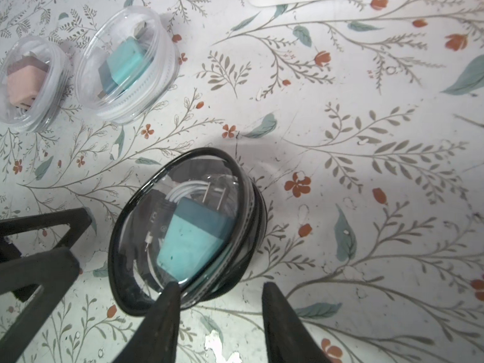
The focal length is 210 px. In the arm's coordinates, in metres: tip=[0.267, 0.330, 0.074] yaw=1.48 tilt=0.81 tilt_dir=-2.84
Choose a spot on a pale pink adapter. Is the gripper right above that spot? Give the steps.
Pale pink adapter: pixel (24, 82)
Spot straight below the gripper: (251, 276)
Error right in the image: about -0.250 m
Error up in the image: about 0.182 m
Image right, in the arm's axes = (cos(yaw), sin(yaw)) = (cos(1.48), sin(1.48)) = (0.091, 0.996)
Image up, in the arm's axes = (-sin(yaw), cos(yaw)) = (-0.996, 0.091)
Move = error right * image right + error up * image up = -0.250 * (0.091, 0.996) + 0.182 * (-0.996, 0.091) = (-0.204, -0.232) m
Goal = tip + move = (0.267, 0.330) + (-0.204, -0.232) = (0.063, 0.098) m
Distance to move = sqrt((-0.204)^2 + (-0.232)^2) = 0.309 m
Lined up (within 0.02 m)? 0.309 >= 0.02, so no
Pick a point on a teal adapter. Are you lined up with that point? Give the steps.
Teal adapter: pixel (125, 64)
Spot straight below the gripper: (251, 276)
Error right in the image: about -0.095 m
Error up in the image: about 0.157 m
Image right, in the arm's axes = (cos(yaw), sin(yaw)) = (cos(1.48), sin(1.48)) = (0.091, 0.996)
Image up, in the arm's axes = (-sin(yaw), cos(yaw)) = (-0.996, 0.091)
Move = error right * image right + error up * image up = -0.095 * (0.091, 0.996) + 0.157 * (-0.996, 0.091) = (-0.165, -0.080) m
Goal = tip + move = (0.267, 0.330) + (-0.165, -0.080) = (0.102, 0.250) m
Distance to move = sqrt((-0.165)^2 + (-0.080)^2) = 0.183 m
Lined up (within 0.02 m)? 0.183 >= 0.02, so no
